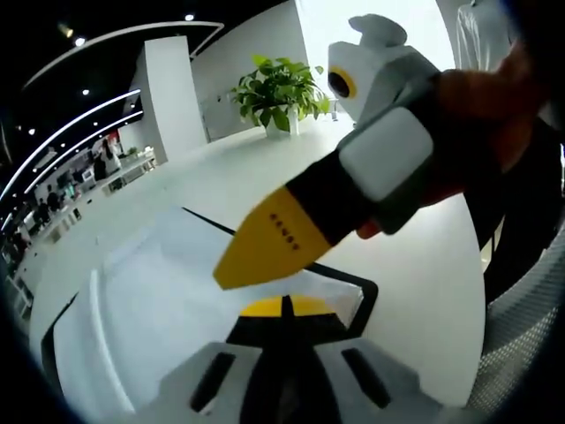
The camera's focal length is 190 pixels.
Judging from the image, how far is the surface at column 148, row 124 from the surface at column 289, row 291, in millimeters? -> They're about 3206 millimeters apart.
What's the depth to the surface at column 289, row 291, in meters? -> It's 0.12 meters away.
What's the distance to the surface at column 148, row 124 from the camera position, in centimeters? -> I'd say 207 centimeters.
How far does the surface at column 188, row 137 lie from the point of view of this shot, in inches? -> Close to 94 inches.
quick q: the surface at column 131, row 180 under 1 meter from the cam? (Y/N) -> N.
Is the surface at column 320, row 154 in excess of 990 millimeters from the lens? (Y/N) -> N.
